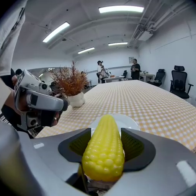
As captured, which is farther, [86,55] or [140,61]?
[86,55]

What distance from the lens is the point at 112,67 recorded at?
4.354 meters

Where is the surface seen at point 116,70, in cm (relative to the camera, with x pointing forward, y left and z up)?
(437.1, -152.7, 232.5)

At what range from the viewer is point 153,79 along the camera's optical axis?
2234mm

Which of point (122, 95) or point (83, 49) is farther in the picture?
point (83, 49)

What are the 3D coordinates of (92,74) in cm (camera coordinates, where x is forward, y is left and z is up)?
(490.4, 54.7, 205.7)

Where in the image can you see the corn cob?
(103, 157)

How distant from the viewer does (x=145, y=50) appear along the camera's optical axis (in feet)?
7.677

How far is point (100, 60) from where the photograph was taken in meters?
4.246

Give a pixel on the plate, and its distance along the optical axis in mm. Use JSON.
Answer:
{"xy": [131, 123], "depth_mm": 161}

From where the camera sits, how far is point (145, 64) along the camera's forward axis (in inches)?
108.13

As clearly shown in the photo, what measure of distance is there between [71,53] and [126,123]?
5.349 metres

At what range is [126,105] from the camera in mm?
270

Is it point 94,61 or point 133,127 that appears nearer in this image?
point 133,127

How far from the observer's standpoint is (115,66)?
423.1 centimetres

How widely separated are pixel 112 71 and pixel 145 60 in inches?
102.28

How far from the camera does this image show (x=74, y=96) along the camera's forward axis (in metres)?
0.334

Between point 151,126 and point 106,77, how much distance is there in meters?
2.684

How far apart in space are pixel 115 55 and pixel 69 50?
11.480ft
